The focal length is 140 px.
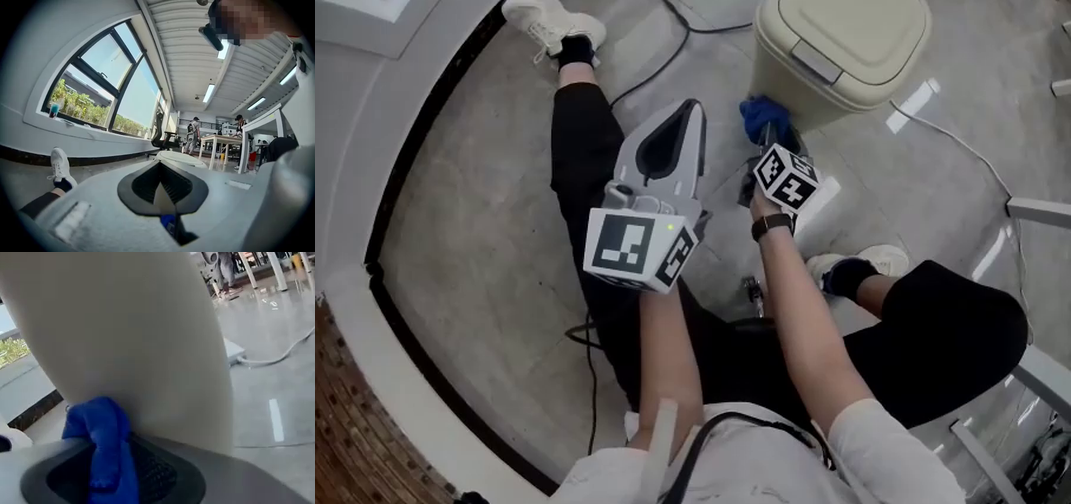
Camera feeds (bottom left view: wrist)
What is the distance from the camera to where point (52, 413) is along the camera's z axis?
0.61 meters

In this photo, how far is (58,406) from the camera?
2.218ft

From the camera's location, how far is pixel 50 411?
63.6cm

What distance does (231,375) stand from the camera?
364mm

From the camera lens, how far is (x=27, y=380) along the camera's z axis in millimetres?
557

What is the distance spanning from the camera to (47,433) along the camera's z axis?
446 mm

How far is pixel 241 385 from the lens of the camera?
318mm

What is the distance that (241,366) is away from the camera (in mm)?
376
